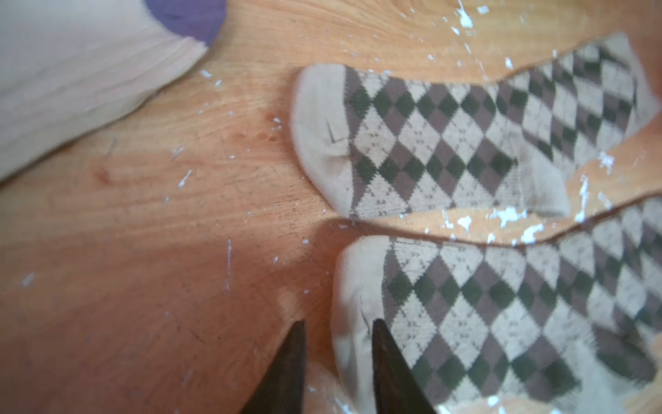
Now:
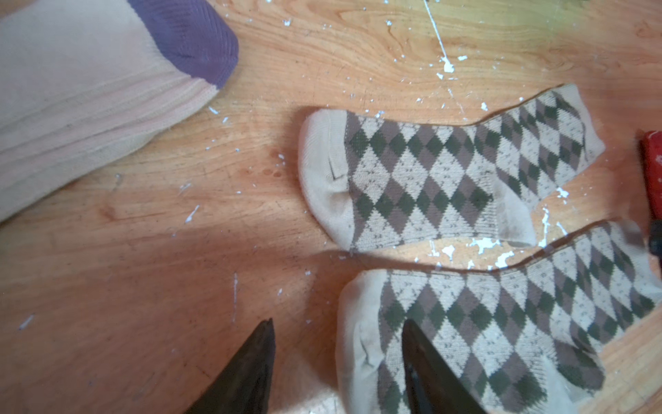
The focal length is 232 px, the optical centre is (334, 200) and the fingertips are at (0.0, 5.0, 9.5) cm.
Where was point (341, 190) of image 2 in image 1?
[340, 154]
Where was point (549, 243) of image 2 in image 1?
[588, 216]
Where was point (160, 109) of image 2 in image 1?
[149, 69]
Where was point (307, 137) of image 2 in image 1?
[298, 91]
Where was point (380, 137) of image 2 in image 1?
[385, 96]
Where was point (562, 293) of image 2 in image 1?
[603, 273]
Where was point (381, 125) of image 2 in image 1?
[385, 82]
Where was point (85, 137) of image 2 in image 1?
[76, 98]
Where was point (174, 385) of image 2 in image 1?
[168, 348]
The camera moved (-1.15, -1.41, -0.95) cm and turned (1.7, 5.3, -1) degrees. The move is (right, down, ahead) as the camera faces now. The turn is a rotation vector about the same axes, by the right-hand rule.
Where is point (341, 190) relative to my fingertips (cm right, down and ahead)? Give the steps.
Match in image 1: (340, 154)
Lens distortion: small
With the camera's turn undone = (340, 154) rotated by (-1.7, -5.3, 1) degrees = (319, 161)
Shift in y = 161 - 190 = -29 px
Pixels from centre = 161 - 200 = -39 px
Depth = (focal length * move down - pixels from centre * move ahead) / shift = (232 * (-1.41) - (-39) * (-0.95)) / (-29) = (-327.12 - 37.05) / (-29) = -364.17 / (-29) = 12.6 cm
Right of the camera = (x - centre x) * depth / focal length = (341 - 334) * 12.6 / 232 = 0.4 cm
Down from the camera = (y - centre y) * depth / focal length = (190 - 200) * 12.6 / 232 = -0.5 cm
From the fingertips = (right, down, depth) - fingertips = (0.4, -0.5, 12.6) - (0.0, 5.0, 9.5) = (0.4, -5.5, 3.1) cm
Is that point where the fingertips would close? no
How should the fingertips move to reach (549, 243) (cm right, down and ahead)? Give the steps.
Match in image 1: (588, 216)
Lens distortion: small, but non-square pixels can throw off triangulation
Depth ≈ 18.6 cm
Right of the camera ≈ 17.2 cm
Down from the camera ≈ 3.3 cm
From the fingertips = (right, down, depth) - fingertips = (17.2, 3.3, 18.6) - (0.0, 5.0, 9.5) = (17.2, -1.7, 9.1) cm
Is that point where the fingertips would close? no
